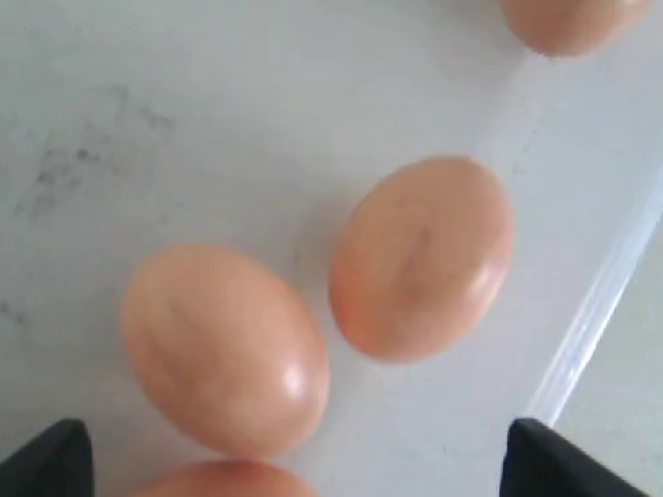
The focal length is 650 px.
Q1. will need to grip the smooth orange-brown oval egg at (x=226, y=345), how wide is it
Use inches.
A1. The smooth orange-brown oval egg at (x=226, y=345): about 2.2in.

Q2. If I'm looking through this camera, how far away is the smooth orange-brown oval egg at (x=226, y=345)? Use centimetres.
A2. The smooth orange-brown oval egg at (x=226, y=345) sits about 13.9cm away.

